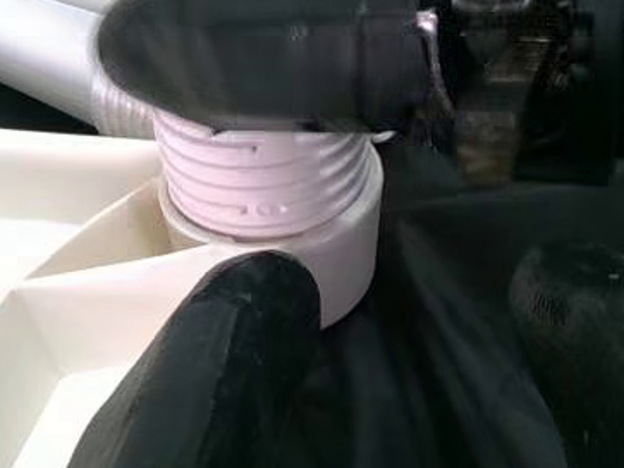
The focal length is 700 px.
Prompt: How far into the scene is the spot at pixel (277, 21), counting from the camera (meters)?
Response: 0.106 meters, roughly.

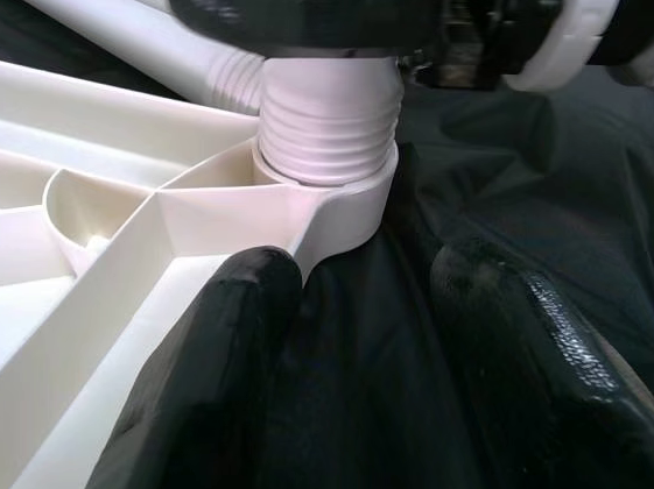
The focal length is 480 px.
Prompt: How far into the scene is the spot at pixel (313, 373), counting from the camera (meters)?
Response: 0.137 meters, roughly.

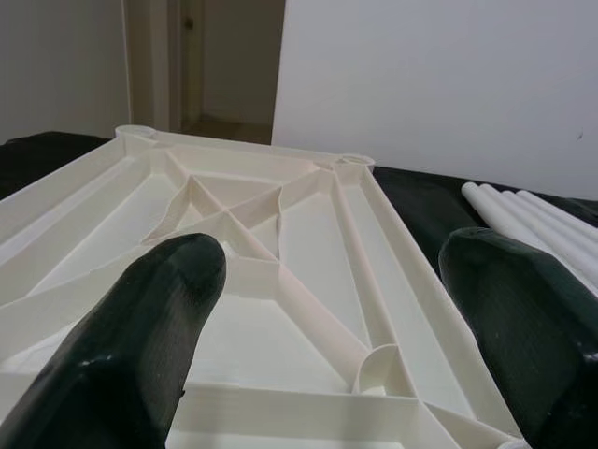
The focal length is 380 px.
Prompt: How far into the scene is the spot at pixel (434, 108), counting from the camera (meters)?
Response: 0.651 meters, roughly.

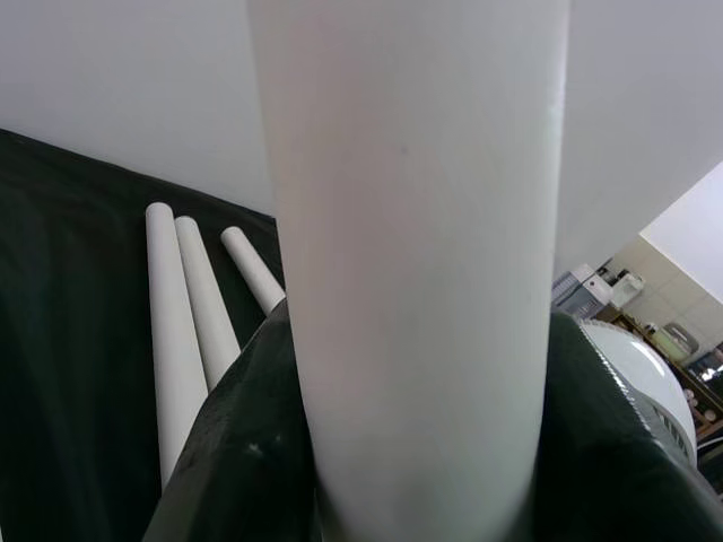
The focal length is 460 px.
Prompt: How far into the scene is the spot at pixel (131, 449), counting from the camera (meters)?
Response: 0.276 meters, roughly.

